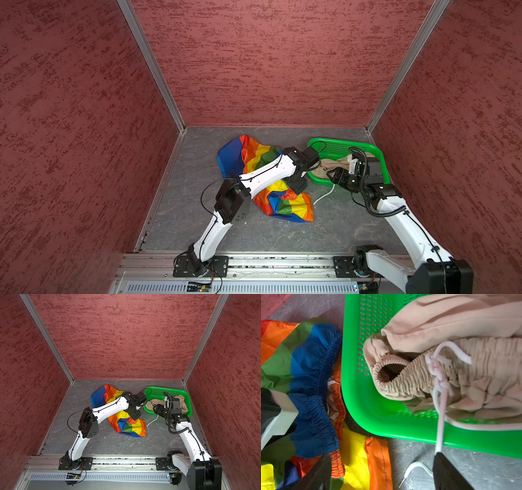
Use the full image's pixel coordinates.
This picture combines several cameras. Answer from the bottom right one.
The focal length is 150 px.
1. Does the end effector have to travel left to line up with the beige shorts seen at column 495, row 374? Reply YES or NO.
NO
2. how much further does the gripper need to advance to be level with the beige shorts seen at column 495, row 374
approximately 4.4 centimetres
